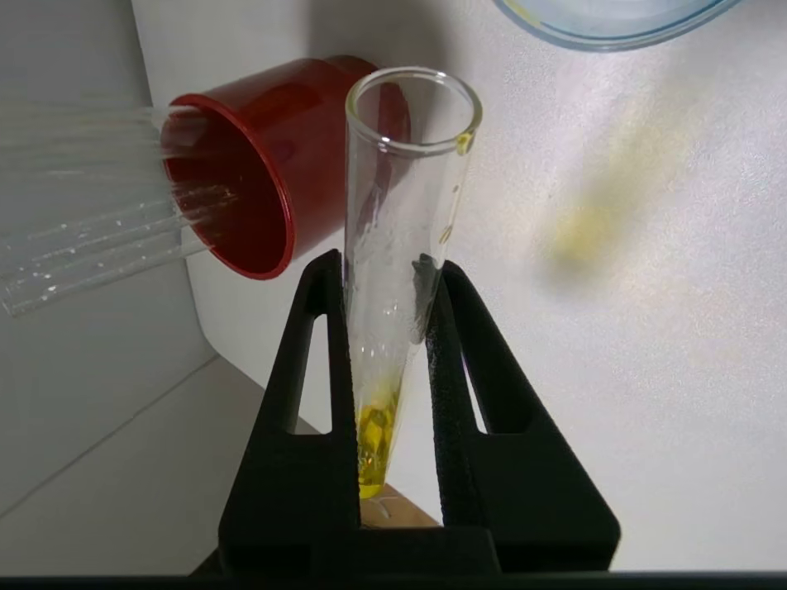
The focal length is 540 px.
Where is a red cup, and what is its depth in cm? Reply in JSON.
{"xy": [269, 150], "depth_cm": 19.2}
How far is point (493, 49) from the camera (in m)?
0.210
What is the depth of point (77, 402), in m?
0.479
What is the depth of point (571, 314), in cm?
24.8
